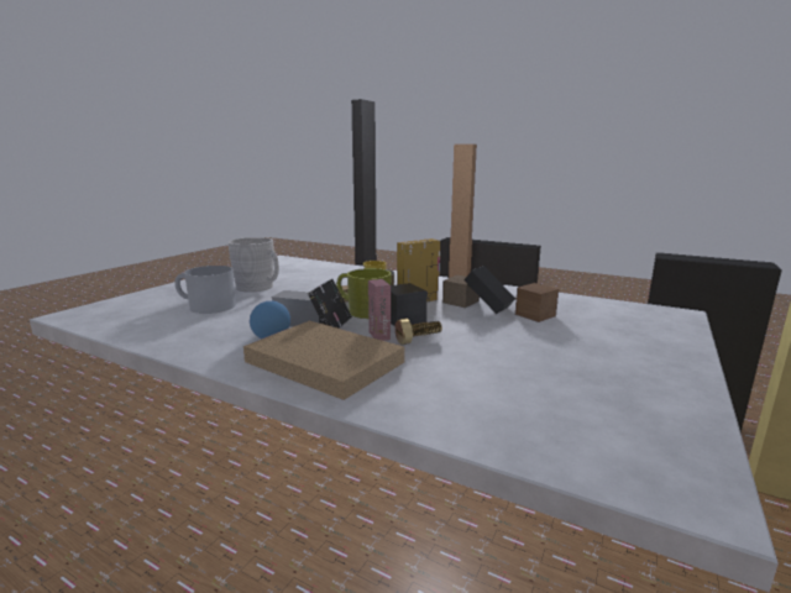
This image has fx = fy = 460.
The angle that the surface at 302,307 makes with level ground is 89 deg.
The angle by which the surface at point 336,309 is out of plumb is 27 deg.
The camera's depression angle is 17 deg.
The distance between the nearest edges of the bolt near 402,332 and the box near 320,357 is 4.1 cm.
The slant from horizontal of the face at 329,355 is 0 deg.
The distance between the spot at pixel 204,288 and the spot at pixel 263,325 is 20.9 cm.
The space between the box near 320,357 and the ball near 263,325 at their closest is 0.6 cm.
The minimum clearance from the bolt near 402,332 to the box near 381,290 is 0.7 cm.
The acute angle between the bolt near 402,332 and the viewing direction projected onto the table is 68 deg.
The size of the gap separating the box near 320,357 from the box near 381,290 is 3.8 cm.
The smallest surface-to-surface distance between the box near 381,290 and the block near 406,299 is 2.6 cm.
